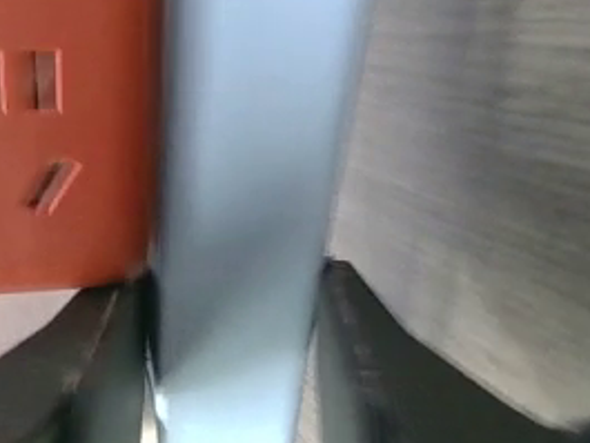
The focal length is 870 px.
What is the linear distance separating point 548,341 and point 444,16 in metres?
0.056

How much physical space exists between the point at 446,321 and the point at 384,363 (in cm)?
7.5

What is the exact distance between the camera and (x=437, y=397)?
0.291 ft

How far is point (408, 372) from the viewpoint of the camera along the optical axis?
95mm

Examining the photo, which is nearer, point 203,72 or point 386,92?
point 203,72

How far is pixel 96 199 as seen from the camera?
113mm

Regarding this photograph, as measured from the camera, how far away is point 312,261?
13.1cm

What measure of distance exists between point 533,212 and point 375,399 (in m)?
0.059

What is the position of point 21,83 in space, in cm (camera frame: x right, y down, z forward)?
(-3.2, -1.6, 10.0)

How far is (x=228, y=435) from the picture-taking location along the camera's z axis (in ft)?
0.494

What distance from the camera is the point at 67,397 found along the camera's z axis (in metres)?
0.087

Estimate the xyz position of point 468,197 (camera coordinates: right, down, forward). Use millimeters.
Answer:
(30, -4, 154)

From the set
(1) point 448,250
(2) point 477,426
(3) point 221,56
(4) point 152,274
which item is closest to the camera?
(2) point 477,426

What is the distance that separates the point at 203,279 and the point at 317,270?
0.018 metres

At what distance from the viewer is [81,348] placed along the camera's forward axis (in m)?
0.101

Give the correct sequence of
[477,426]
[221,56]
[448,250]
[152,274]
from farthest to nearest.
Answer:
[448,250]
[152,274]
[221,56]
[477,426]

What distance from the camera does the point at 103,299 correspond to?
0.120 metres

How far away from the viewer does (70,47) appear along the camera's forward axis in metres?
0.099

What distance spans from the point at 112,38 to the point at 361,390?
0.161 ft

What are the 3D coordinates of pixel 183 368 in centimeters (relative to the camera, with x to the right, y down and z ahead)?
(-1.8, 2.3, 13.7)

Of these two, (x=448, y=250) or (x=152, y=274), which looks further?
(x=448, y=250)

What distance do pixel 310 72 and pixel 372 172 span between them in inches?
3.04

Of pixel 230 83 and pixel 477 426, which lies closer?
pixel 477 426
